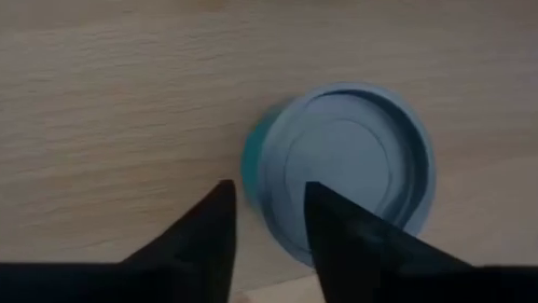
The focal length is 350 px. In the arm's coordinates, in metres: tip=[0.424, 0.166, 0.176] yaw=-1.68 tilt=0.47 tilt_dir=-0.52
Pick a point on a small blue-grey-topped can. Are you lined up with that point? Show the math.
Small blue-grey-topped can: at (346, 170)
Going straight down, the gripper lands at: (277, 200)
Error right in the image ≈ 0.021 m
Error up in the image ≈ 0.008 m
Image right, in the arm's axes = (cos(yaw), sin(yaw)) = (cos(-1.68), sin(-1.68)) = (-0.109, -0.994)
Image up, in the arm's axes = (-sin(yaw), cos(yaw)) = (0.994, -0.109)
Move = error right · image right + error up · image up = 0.021 · (-0.109, -0.994) + 0.008 · (0.994, -0.109) = (0.006, -0.022) m
Target = tip + move = (0.424, 0.166) + (0.006, -0.022) = (0.430, 0.144) m
Distance to move = √(0.006² + (-0.022)²) = 0.023 m
Lined up (within 0.02 m)? 0.023 ≥ 0.02, so no
